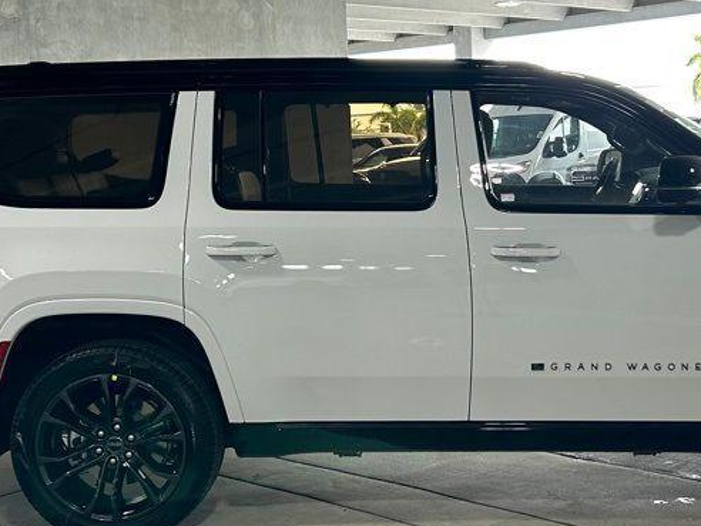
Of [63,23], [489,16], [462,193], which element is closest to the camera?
[462,193]

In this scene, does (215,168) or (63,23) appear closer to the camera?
(215,168)

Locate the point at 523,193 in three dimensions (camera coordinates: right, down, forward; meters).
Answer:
(0.71, -0.29, 4.91)

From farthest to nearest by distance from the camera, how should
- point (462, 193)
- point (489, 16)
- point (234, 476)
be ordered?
point (489, 16)
point (234, 476)
point (462, 193)

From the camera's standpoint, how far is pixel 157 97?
16.8 ft

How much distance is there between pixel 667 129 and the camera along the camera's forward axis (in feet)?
16.1

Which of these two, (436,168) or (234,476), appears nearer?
(436,168)

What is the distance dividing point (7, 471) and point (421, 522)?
239 cm

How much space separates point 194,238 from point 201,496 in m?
1.10

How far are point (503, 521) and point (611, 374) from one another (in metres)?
0.91

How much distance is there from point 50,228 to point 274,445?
4.22ft

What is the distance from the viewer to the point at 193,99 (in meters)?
5.11

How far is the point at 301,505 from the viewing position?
18.7 feet

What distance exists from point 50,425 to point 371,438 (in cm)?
133

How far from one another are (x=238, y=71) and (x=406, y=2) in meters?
25.9

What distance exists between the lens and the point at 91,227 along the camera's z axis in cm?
510

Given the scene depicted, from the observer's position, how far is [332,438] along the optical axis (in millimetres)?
5070

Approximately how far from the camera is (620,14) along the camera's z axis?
33.5 meters

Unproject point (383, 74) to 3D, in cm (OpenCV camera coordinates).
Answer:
(14, -79, 506)

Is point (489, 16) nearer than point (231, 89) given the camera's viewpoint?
No

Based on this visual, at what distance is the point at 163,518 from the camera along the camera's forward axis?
17.0ft

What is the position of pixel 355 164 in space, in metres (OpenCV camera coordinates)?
(0.02, -0.41, 5.01)

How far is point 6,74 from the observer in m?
5.23
